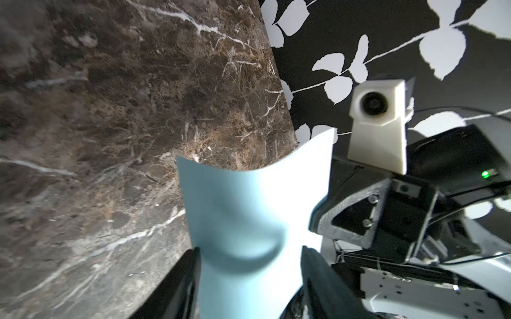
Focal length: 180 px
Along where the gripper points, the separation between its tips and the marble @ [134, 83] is 0.161 meters.
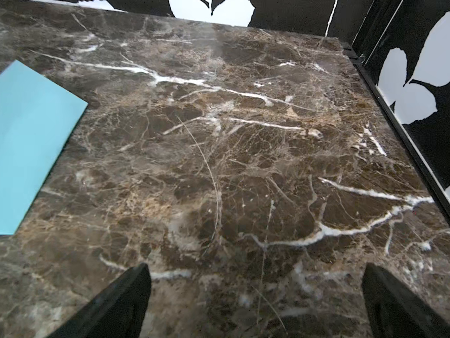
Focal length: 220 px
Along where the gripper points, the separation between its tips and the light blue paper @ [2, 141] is 0.080 meters.
